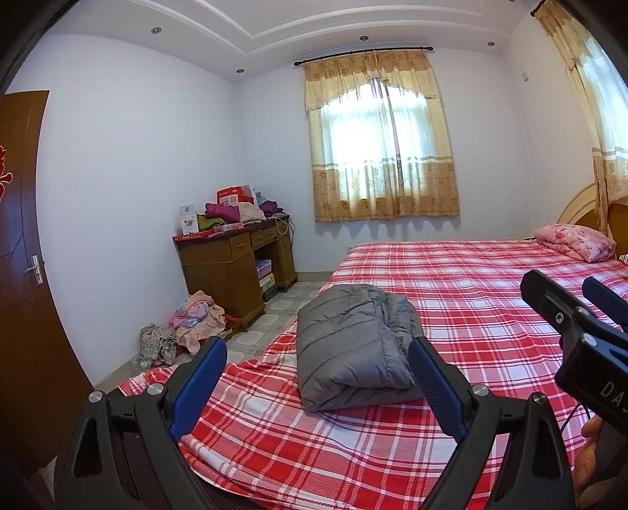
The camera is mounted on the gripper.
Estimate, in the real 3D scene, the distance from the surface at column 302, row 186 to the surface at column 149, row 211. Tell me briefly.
roughly 1.45 m
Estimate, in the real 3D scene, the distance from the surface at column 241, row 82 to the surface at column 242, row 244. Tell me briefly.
roughly 2.17 m
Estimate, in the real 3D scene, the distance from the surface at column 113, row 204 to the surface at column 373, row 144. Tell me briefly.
roughly 2.16 m
